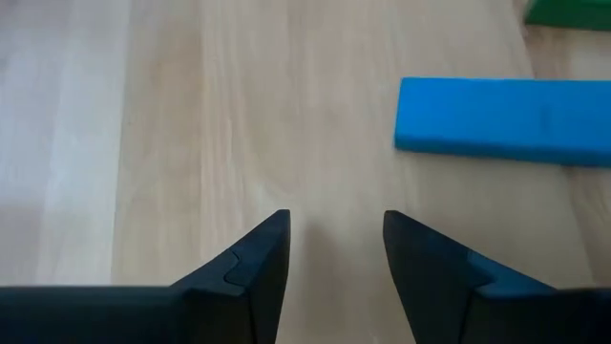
Of the spot at 207,82 and the blue block near 496,120, which sits deeper in the scene?
The spot at 207,82
Who is nearer to the camera, the spot at 30,90 or the spot at 274,305?
The spot at 274,305
Camera distance of the spot at 251,44?
15.1cm
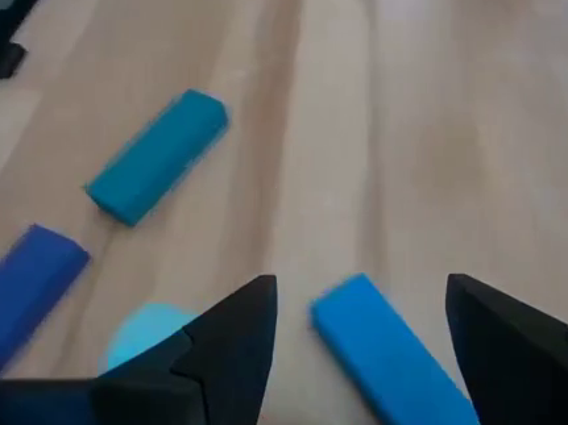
Of the bright blue bar near 392,359 and the dark blue bar near 9,300, which sits deeper in the scene?
The dark blue bar
Camera distance of the spot at 71,223?
19.9cm
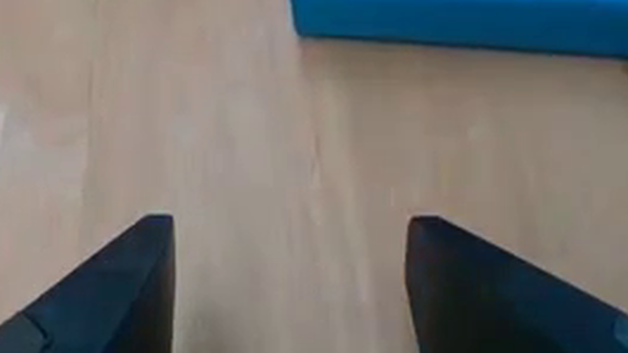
Of the spot at 453,351 and the spot at 489,74, which sits deeper in the scene?
The spot at 489,74
Camera distance of the spot at 119,126?
13.7cm
